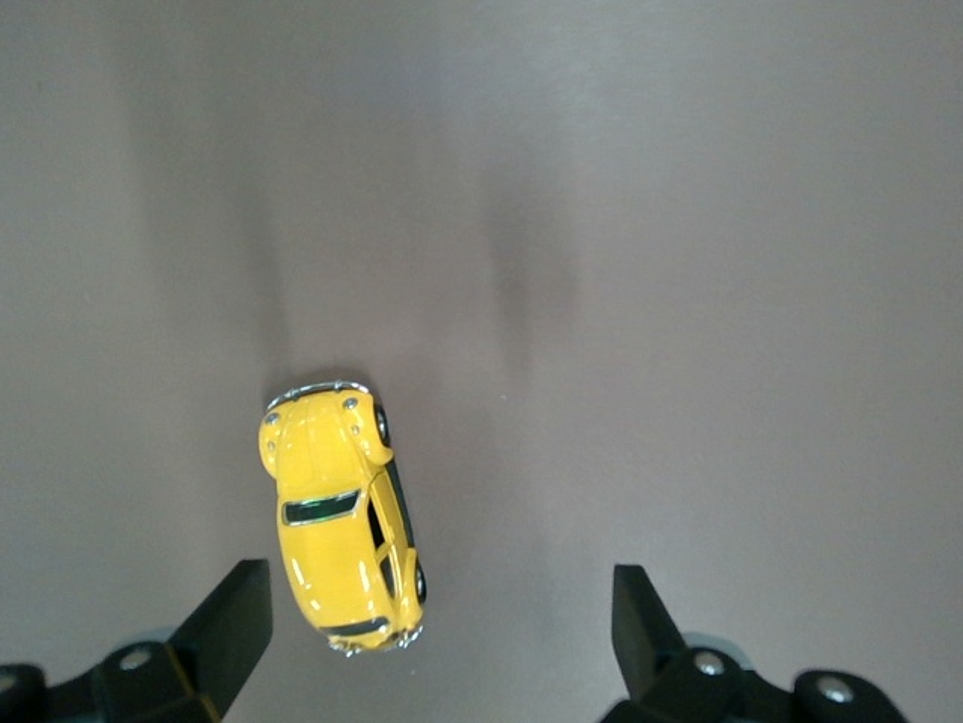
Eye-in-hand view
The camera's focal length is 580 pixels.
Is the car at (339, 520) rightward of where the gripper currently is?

no

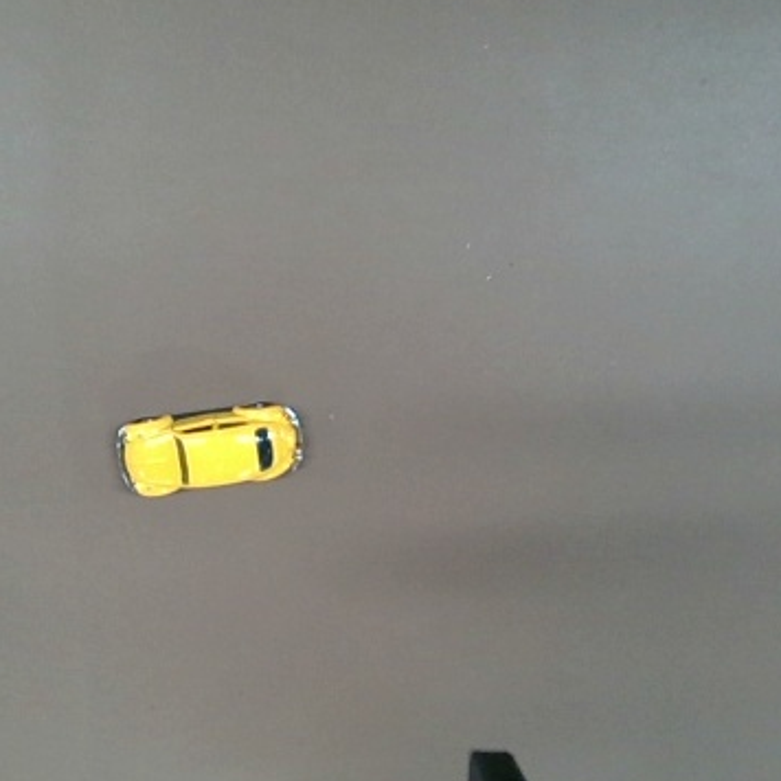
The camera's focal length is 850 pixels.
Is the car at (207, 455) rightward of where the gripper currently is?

no

